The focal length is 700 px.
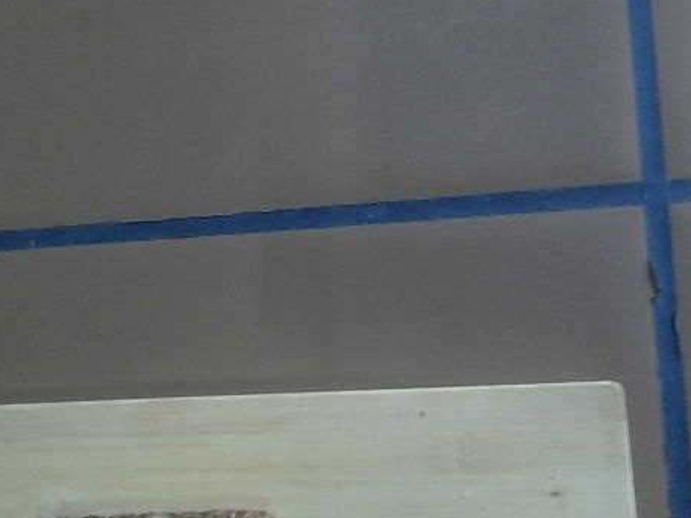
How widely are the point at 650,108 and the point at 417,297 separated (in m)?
0.13

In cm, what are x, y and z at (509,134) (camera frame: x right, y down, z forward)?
(7.3, -5.6, 31.2)

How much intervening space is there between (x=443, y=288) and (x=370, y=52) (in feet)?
0.38

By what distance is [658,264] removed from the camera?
0.29 m

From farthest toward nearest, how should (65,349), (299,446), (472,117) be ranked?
(65,349) → (472,117) → (299,446)

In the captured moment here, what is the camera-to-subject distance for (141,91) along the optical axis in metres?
0.35

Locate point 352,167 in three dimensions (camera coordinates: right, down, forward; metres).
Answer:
(0.003, -0.042, 0.325)

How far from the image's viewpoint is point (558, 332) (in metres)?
0.30

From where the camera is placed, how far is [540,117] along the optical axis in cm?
31.1

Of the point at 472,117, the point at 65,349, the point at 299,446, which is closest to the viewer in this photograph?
the point at 299,446

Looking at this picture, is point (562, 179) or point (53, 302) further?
point (53, 302)

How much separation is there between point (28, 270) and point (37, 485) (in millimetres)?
102

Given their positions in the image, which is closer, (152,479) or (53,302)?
(152,479)

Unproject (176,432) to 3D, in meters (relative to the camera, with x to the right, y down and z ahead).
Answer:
(-0.074, 0.076, 0.308)

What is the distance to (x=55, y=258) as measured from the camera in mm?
347

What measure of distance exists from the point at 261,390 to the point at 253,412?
0.055 feet

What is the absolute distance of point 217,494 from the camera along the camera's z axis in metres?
0.30

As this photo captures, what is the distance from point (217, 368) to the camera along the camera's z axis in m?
0.32

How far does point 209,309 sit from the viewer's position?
0.33m

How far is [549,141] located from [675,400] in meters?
0.12

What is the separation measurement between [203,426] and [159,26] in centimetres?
19.4

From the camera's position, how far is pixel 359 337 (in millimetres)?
312

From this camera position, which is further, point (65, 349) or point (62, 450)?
point (65, 349)
